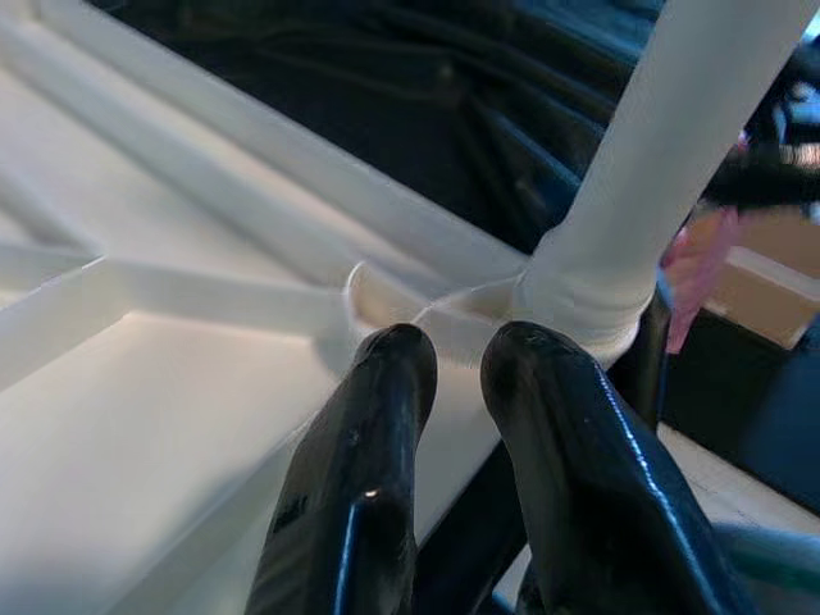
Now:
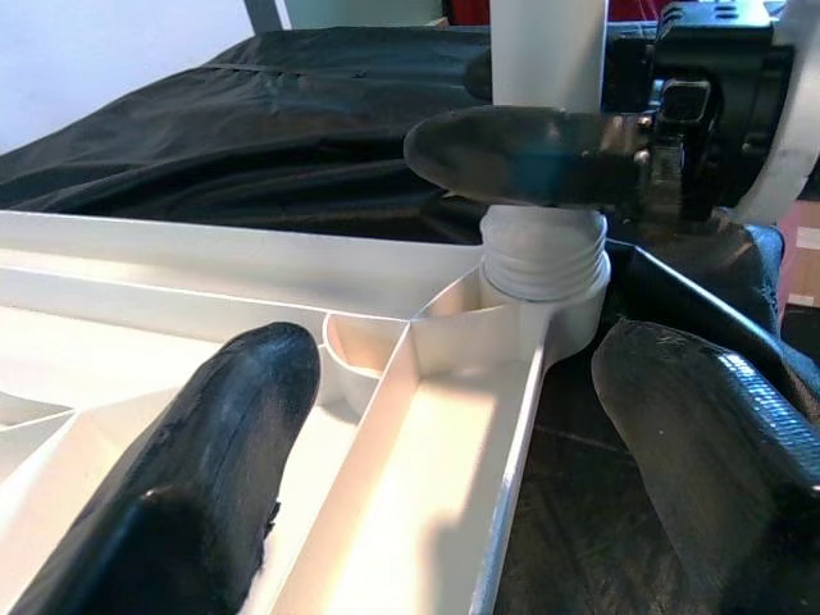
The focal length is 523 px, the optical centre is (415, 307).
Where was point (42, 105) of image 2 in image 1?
out of view
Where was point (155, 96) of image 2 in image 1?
out of view
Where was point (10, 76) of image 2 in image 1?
out of view
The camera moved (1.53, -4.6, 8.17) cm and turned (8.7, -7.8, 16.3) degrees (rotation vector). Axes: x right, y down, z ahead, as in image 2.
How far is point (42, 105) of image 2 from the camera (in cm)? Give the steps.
Match in image 1: out of view, so can't triangulate
Depth: about 54.0 cm
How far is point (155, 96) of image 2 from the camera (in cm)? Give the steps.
Match in image 1: out of view, so can't triangulate
Depth: about 55.4 cm
